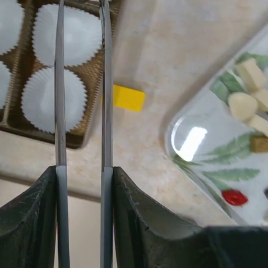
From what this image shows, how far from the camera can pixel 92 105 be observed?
31.4 centimetres

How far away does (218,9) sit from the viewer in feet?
1.113

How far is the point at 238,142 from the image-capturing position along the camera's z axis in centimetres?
36.0

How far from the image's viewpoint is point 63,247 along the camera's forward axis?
118 mm

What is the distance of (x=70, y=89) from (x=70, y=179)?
4.82 inches

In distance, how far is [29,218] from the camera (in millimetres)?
74

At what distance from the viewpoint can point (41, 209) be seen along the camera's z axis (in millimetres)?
82

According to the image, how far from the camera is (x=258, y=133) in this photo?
358mm

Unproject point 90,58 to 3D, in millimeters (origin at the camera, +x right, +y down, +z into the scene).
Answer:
(-51, -88, 306)

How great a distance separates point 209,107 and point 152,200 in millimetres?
274

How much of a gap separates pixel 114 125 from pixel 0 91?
0.494ft

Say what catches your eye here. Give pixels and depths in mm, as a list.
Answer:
- leaf-print tray (201, 152): 359 mm

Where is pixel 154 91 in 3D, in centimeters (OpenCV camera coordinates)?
(2.5, -5.4, 34.6)

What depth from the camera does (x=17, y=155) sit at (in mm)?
342

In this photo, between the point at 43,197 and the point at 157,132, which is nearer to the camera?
the point at 43,197

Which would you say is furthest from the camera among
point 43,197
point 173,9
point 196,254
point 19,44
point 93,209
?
point 93,209

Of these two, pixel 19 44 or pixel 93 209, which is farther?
pixel 93 209

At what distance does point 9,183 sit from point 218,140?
28.4cm
